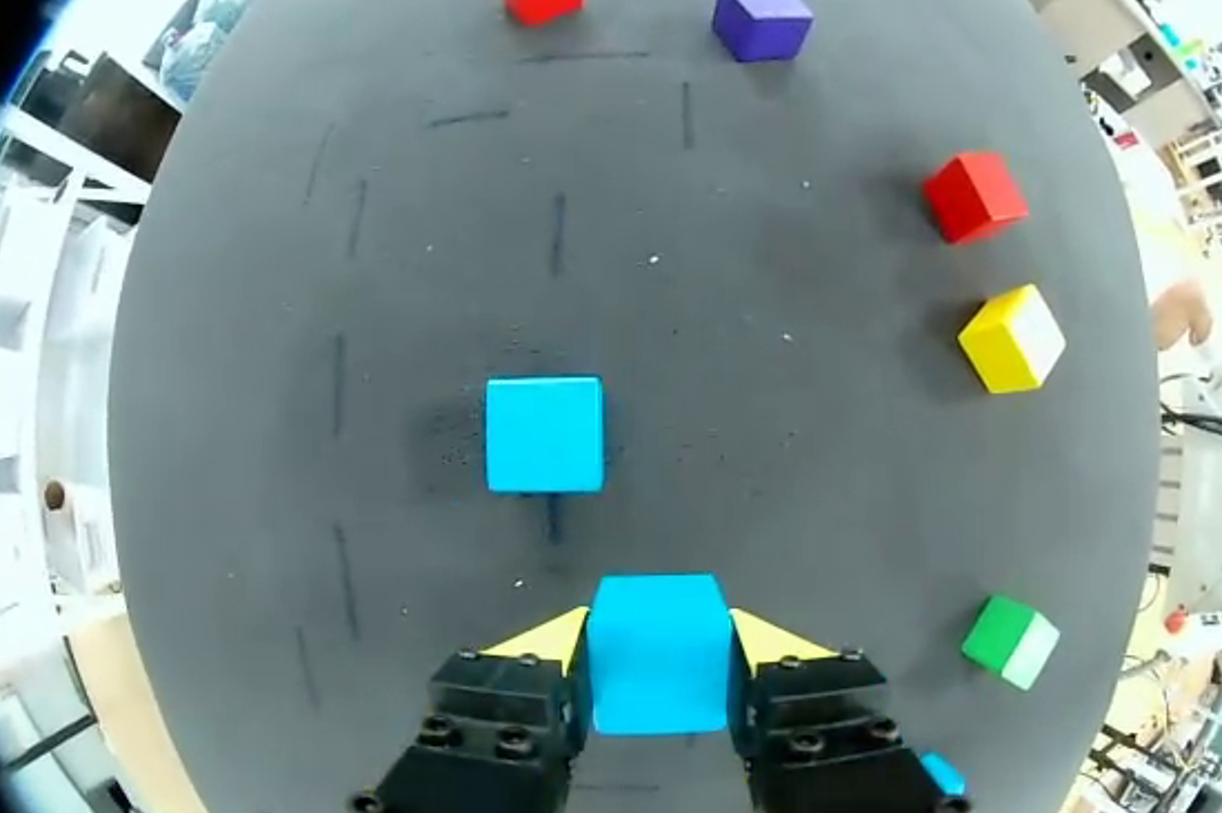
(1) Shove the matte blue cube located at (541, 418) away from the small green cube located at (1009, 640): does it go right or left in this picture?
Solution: left
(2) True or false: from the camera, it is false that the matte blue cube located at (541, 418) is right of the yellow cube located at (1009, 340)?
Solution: true
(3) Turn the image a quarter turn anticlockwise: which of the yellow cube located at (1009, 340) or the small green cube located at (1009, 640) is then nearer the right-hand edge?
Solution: the small green cube
